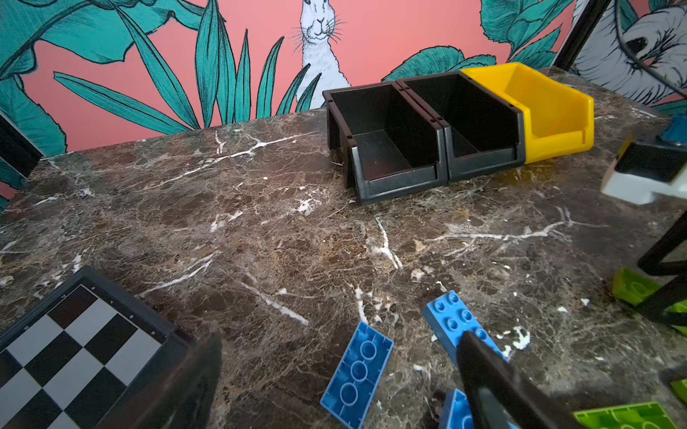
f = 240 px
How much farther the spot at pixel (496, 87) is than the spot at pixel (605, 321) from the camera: 21.1 centimeters.
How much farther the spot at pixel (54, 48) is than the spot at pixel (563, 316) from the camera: 11.8 centimeters.
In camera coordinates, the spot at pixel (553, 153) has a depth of 33.7 centimeters.
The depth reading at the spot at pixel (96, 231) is 30.3 centimeters.
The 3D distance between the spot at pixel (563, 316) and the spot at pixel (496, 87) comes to 37.3 centimeters.
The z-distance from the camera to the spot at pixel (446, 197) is 33.1 centimeters.
